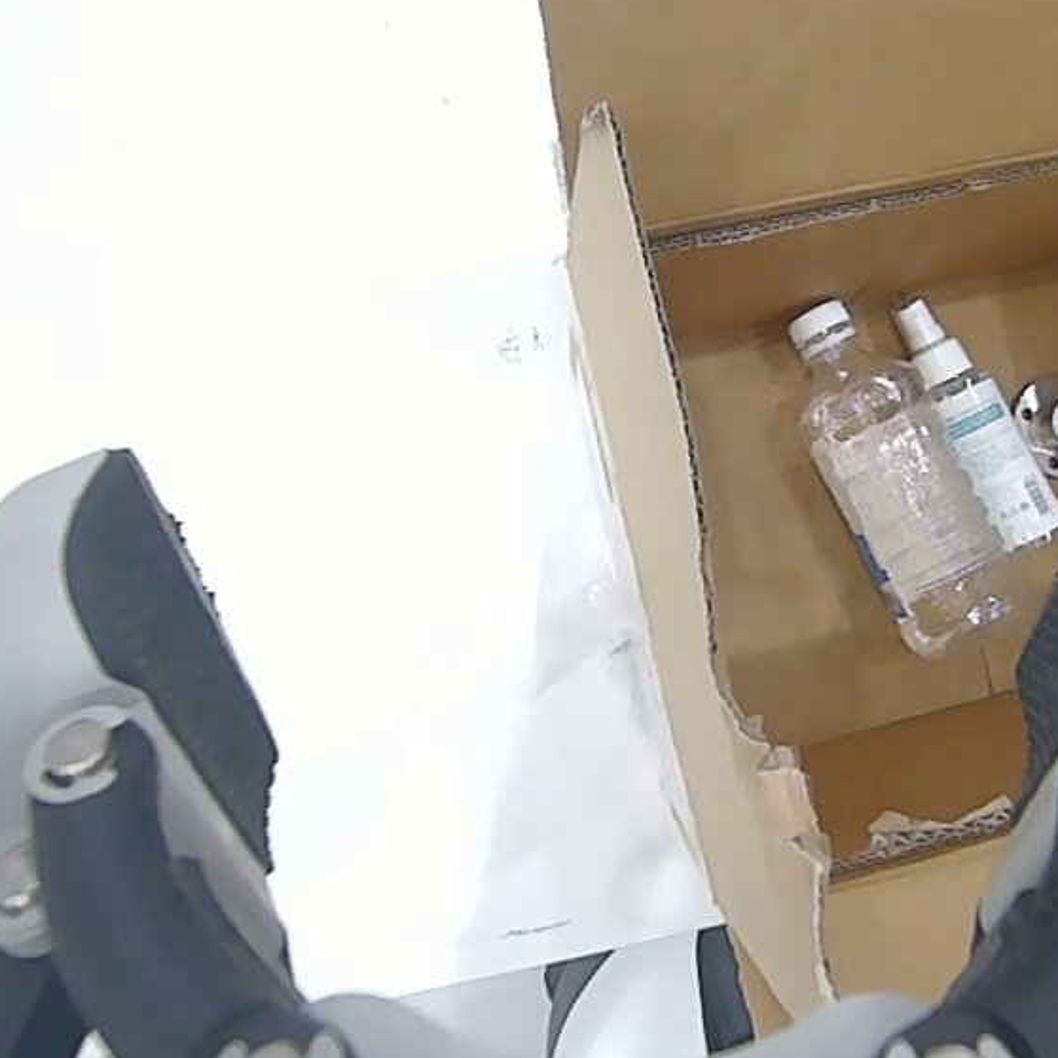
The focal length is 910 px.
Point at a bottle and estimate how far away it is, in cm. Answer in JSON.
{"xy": [924, 531], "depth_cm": 44.7}
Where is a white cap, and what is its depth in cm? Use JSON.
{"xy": [831, 315], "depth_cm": 44.7}
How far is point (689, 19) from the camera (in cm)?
27.1
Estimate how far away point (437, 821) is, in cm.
45.8
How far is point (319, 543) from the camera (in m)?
0.466
